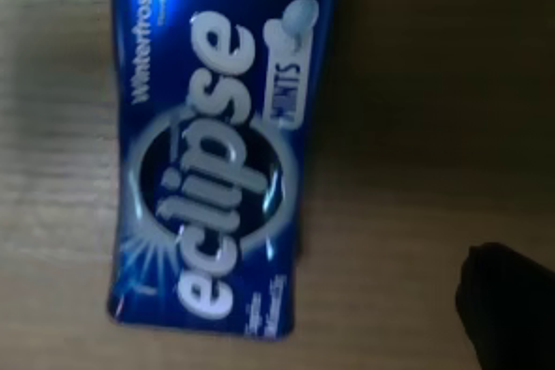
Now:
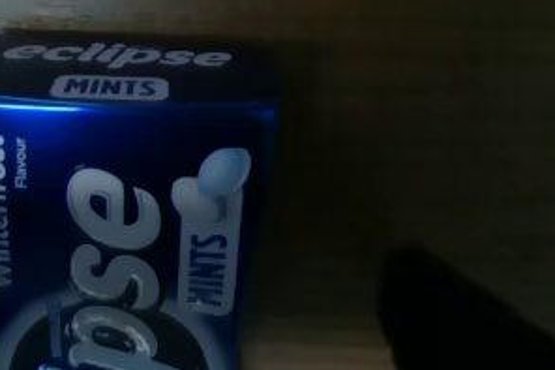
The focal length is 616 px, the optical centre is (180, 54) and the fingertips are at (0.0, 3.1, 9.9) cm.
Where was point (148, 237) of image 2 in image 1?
[245, 64]
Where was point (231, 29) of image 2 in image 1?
out of view
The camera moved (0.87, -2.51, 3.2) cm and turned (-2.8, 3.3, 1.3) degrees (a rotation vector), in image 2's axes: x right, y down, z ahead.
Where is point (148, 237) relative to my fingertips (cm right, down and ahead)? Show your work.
In image 1: (245, 64)
Lens distortion: small
With the camera's turn undone = (245, 64) rotated by (2.8, -3.3, -1.3) degrees = (209, 33)
Disparity in y = 33 − 237 = -204 px
Pixels from centre = 33 − 54 = -21 px
Depth = (focal length × move down − pixels from centre × move ahead) / disparity = (616 × (-2.51) − (-21) × 3.2) / (-204) = (-1546.16 − (-67.2)) / (-204) = -1478.96 / (-204) = 7.2 cm
Right of the camera = (x − centre x) × depth / focal length = (148 − 180) × 7.2 / 616 = -0.4 cm
Down from the camera = (y − centre y) × depth / focal length = (237 − 54) × 7.2 / 616 = 2.1 cm
Offset = (right, down, depth) − fingertips = (-0.4, 2.1, 7.2) − (0.0, 3.1, 9.9) = (-0.4, -1.0, -2.7) cm
Between the fingers? no
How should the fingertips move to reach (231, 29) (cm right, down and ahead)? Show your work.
In image 1: out of view, so can't triangulate
Depth by eye ≈ 8.8 cm
Right of the camera = (x − centre x) × depth / focal length = (231 − 180) × 8.8 / 616 = 0.7 cm
Down from the camera = (y − centre y) × depth / focal length = (29 − 54) × 8.8 / 616 = -0.4 cm
Offset = (right, down, depth) − fingertips = (0.7, -0.4, 8.8) − (0.0, 3.1, 9.9) = (0.7, -3.5, -1.1) cm
Between the fingers? no
